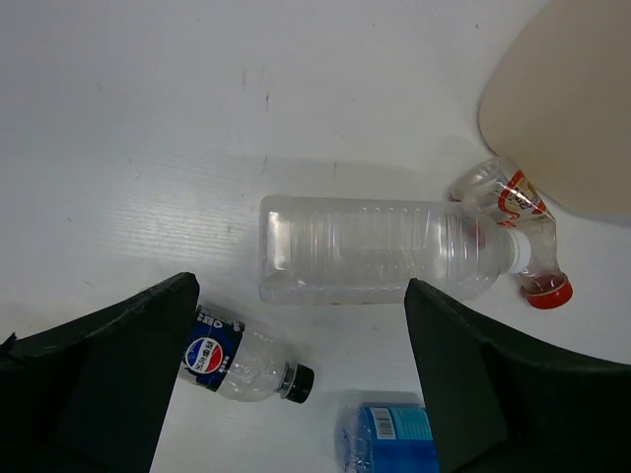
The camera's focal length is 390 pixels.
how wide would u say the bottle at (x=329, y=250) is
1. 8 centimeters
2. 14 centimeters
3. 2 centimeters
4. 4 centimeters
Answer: 1
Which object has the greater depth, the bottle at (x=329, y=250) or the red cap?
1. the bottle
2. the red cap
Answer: 2
